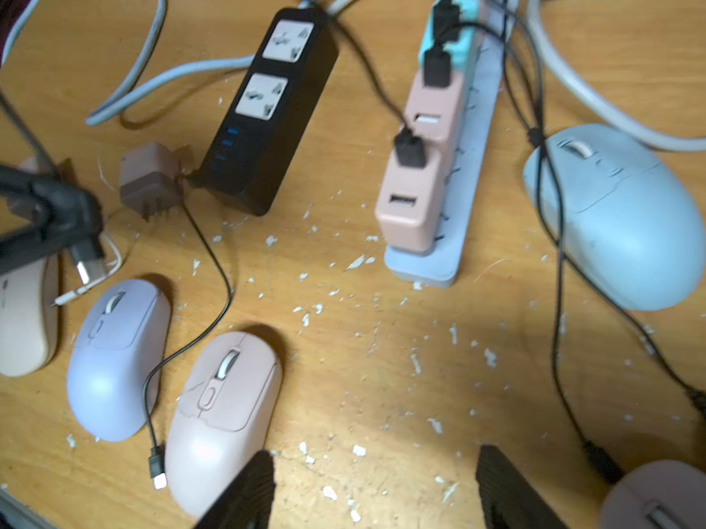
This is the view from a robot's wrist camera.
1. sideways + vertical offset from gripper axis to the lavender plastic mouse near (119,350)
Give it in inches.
7.0 to the left; 1.9 down
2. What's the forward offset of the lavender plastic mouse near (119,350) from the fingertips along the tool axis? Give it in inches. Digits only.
4.5
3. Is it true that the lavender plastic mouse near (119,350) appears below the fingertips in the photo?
no
